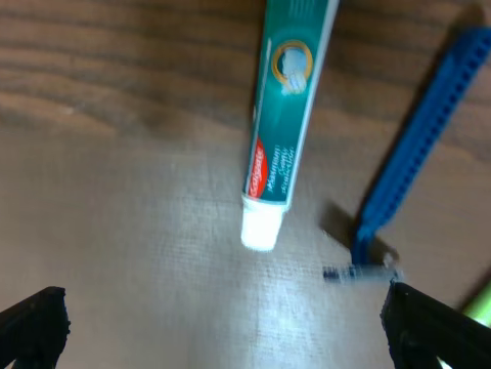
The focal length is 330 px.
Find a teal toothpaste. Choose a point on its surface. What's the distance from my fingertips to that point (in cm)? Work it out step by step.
Where the fingertips would meet: pixel (215, 303), depth ≈ 9.5 cm
Teal toothpaste: pixel (299, 21), depth ≈ 11.8 cm
Forward = object depth − fingertip depth = 11.8 − 9.5 = 2.3 cm
Right of the fingertips ≈ 2.9 cm
Down from the fingertips ≈ -9.2 cm
Distance = √(forward² + right² + down²) = √(2.3² + 2.9² + (-9.2)²) = 9.9 cm
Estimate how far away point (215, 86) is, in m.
0.145
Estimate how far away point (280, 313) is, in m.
0.180
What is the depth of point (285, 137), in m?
0.128
